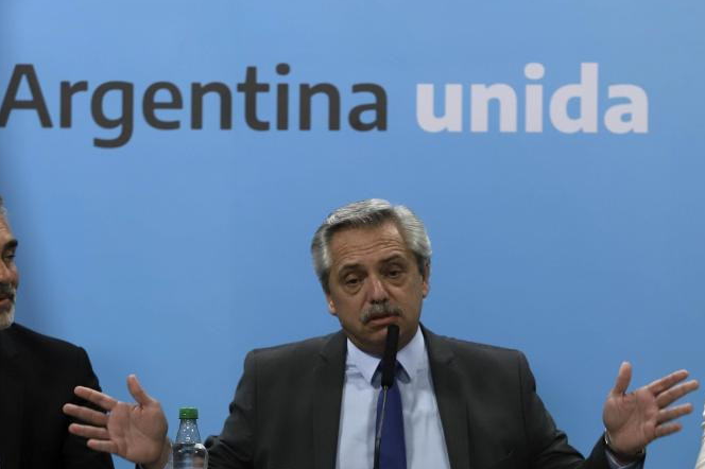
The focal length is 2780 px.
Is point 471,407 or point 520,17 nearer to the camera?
point 471,407

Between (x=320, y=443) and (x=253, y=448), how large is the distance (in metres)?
0.27

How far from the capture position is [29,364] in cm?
669

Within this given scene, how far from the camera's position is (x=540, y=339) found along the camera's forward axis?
8008mm

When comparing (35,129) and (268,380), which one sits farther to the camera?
(35,129)

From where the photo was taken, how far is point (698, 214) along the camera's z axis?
7979mm

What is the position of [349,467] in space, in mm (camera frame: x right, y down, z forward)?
(-6, 540, 6438)

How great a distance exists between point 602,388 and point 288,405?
1.64 metres

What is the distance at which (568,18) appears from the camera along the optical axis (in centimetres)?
804

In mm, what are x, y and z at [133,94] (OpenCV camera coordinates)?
(-642, -409, 8143)

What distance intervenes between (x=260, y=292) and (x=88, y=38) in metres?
0.90

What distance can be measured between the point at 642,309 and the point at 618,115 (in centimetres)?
56

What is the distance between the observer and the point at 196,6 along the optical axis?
8.14 m

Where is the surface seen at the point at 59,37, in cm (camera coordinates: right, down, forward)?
(-86, -58, 815)

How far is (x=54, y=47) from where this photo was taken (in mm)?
8155

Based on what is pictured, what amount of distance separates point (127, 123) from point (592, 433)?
1626 mm

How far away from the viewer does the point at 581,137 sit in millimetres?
8011

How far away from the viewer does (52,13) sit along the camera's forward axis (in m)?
8.16

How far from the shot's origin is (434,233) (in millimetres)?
8022

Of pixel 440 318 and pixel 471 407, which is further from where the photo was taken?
pixel 440 318

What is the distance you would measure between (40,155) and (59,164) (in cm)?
6
